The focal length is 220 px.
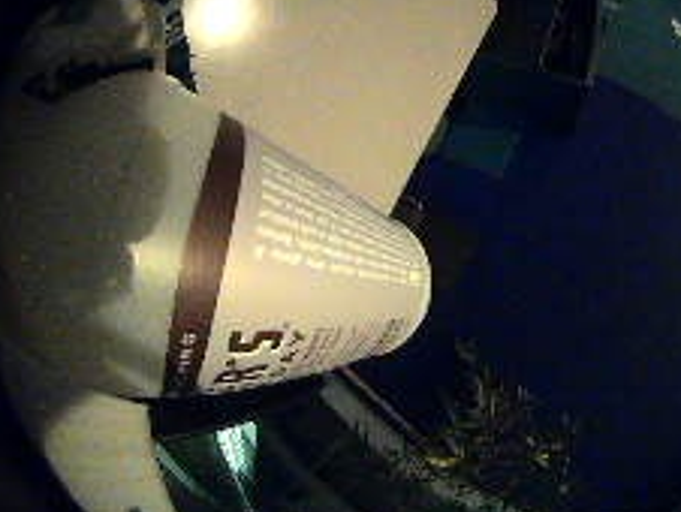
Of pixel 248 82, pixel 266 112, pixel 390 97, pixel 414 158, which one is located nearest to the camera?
pixel 248 82

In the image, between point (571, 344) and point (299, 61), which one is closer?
point (299, 61)

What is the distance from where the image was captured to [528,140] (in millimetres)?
855

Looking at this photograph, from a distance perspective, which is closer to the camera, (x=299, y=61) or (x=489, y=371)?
(x=299, y=61)

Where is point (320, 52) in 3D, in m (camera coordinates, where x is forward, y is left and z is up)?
(0.201, 0.035, 0.229)

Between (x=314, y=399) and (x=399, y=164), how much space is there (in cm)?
253.8

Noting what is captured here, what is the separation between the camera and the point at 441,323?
1381 mm

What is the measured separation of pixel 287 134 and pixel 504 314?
1.353 metres

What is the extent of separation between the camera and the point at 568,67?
0.423 metres

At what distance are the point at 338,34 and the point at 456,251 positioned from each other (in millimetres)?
1296

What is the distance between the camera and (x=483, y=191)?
1.104 m

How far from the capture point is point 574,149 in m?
0.671

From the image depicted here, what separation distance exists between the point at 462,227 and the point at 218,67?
136.2cm

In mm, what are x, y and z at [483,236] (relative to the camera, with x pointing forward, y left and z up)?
(1131, -814, 99)

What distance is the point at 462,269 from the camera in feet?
3.994

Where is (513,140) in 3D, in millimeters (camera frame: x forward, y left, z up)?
(920, -946, 639)

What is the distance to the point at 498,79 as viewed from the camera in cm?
65.0

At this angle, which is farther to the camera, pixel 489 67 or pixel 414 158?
pixel 489 67

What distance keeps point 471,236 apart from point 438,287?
0.393m

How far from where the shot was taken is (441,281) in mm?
1334

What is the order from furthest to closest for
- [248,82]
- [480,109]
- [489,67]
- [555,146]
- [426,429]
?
[426,429] > [480,109] > [555,146] > [489,67] > [248,82]

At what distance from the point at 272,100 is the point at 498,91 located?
116.2cm

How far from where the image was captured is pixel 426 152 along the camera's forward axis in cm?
115.9
